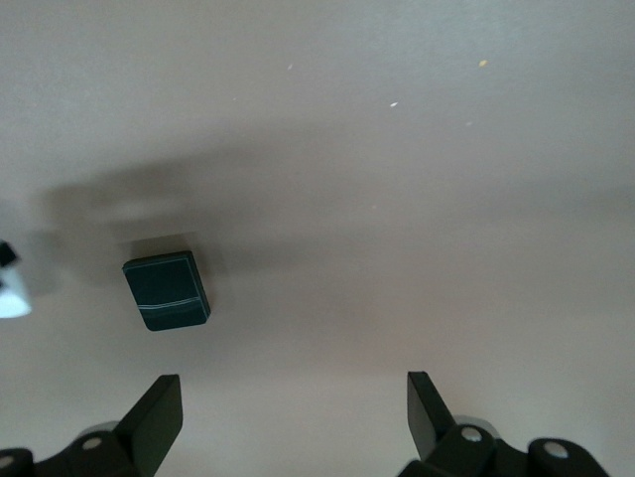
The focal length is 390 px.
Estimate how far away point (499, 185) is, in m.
0.373
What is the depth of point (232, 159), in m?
0.366
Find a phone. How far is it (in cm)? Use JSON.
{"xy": [167, 289], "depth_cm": 40.1}
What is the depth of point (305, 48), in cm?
32.9
